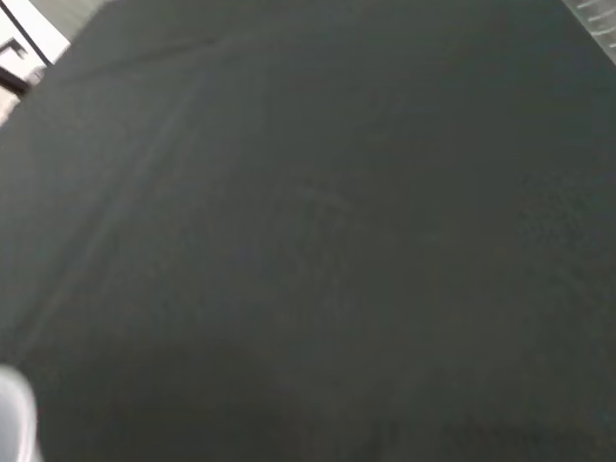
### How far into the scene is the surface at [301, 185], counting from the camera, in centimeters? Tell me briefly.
Along the camera's viewing axis, the surface at [301, 185] is 41.5cm out.

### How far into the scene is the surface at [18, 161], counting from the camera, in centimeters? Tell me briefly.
Along the camera's viewing axis, the surface at [18, 161] is 62.3cm out.

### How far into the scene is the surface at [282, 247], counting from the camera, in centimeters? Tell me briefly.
Along the camera's viewing axis, the surface at [282, 247] is 38.2cm out.

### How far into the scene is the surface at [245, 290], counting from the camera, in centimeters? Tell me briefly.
Along the camera's viewing axis, the surface at [245, 290] is 36.9cm out.

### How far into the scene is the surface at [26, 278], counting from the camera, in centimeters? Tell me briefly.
Along the camera's viewing axis, the surface at [26, 278] is 47.6cm out.

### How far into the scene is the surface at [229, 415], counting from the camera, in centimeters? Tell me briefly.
Along the camera's viewing axis, the surface at [229, 415] is 31.4cm out.

